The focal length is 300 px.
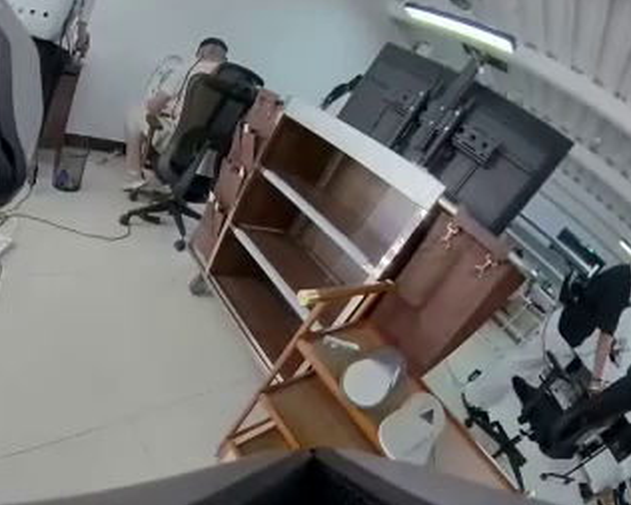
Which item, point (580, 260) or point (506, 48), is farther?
point (580, 260)

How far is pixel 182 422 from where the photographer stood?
0.959m

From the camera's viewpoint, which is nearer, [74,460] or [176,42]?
[74,460]

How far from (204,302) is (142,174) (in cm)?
120.7

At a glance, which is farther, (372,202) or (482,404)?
(482,404)

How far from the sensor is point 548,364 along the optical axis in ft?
5.580

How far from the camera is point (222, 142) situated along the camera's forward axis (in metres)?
1.768

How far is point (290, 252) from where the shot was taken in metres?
1.490

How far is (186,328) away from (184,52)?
2339mm

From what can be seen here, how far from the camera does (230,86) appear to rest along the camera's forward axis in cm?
155.2

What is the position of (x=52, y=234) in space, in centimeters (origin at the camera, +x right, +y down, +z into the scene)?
(-142.0, -14.2, 134.4)

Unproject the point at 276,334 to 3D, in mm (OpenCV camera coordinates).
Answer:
(-188, 390, 1394)

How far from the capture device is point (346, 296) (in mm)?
668

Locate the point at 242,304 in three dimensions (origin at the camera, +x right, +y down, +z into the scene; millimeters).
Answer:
(-366, 255, 1462)

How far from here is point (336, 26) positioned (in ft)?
9.842

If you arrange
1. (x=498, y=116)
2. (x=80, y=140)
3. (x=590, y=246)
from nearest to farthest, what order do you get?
1. (x=498, y=116)
2. (x=80, y=140)
3. (x=590, y=246)

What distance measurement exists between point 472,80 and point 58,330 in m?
2.199

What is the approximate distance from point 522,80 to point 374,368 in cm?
442.1

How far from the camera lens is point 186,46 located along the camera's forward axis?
88.99 inches

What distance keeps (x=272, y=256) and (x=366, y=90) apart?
1209mm

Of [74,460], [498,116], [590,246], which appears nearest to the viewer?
[74,460]

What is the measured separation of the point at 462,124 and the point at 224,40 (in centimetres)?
224.6

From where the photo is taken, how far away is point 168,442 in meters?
0.871
